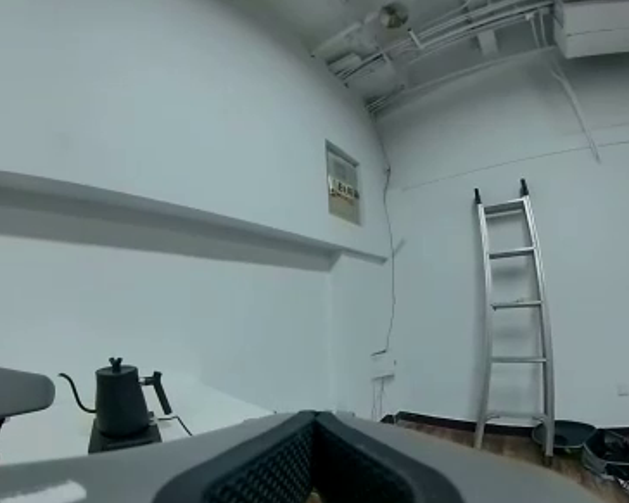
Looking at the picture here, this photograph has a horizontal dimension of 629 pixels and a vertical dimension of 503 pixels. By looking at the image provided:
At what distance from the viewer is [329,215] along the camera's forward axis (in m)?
1.684

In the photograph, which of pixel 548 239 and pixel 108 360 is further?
pixel 548 239

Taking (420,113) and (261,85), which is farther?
(420,113)

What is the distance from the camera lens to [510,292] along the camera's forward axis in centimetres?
166.9

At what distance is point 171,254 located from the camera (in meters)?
1.043

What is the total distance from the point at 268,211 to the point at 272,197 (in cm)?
8.4

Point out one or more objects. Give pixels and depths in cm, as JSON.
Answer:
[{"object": "small wall sign", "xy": [343, 182], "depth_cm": 194.0}]

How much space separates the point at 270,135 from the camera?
54.77 inches

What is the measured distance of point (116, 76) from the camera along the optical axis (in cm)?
78.7

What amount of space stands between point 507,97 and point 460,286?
171.6 centimetres

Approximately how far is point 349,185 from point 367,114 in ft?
3.303

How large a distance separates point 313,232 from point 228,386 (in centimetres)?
94.7

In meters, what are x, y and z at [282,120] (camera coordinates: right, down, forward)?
(-0.190, -0.780, 1.489)

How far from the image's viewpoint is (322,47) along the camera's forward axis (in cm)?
187.7

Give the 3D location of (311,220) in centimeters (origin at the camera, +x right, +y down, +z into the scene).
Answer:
(-1.6, -18.4, 154.4)

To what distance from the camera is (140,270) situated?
0.930 metres

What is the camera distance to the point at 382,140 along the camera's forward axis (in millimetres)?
2577

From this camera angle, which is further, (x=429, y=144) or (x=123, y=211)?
(x=429, y=144)
